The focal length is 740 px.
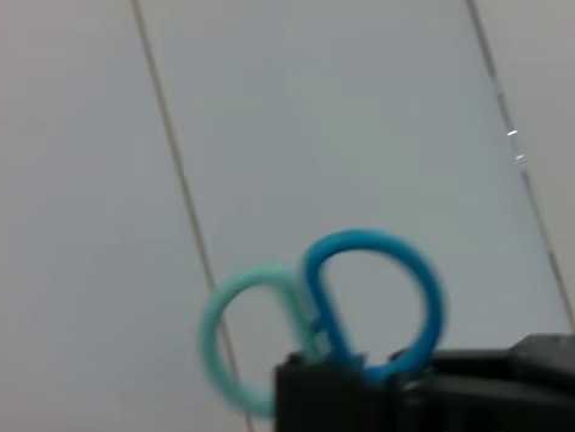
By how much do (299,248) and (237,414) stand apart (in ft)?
0.45

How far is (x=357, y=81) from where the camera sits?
65.4 cm

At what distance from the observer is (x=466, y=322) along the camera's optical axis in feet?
2.16

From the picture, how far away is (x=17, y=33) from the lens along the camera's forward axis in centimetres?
46.8

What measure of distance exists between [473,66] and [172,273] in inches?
16.76

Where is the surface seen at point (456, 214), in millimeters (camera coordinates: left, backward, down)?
(-154, -691, -1)

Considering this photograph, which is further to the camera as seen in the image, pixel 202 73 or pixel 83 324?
pixel 202 73

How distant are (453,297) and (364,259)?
0.10 meters

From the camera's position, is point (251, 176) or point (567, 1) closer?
point (251, 176)

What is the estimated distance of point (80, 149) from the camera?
0.47 meters

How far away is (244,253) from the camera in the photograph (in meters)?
0.53

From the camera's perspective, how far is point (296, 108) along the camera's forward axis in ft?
1.97

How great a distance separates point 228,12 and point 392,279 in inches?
9.84

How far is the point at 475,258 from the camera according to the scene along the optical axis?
0.69 m

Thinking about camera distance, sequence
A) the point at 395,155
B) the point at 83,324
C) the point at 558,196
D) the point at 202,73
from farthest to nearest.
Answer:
1. the point at 558,196
2. the point at 395,155
3. the point at 202,73
4. the point at 83,324

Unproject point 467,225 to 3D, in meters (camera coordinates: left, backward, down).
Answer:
(-0.165, -0.696, 0.009)

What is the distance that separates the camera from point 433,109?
0.71m

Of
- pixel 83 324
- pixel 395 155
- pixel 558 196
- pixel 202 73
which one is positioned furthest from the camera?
pixel 558 196

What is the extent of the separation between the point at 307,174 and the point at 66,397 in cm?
25.7

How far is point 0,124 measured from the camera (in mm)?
445

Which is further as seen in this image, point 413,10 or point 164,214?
point 413,10

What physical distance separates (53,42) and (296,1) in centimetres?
22.8

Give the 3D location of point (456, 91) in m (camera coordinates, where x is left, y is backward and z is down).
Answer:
(-0.164, -0.740, -0.121)
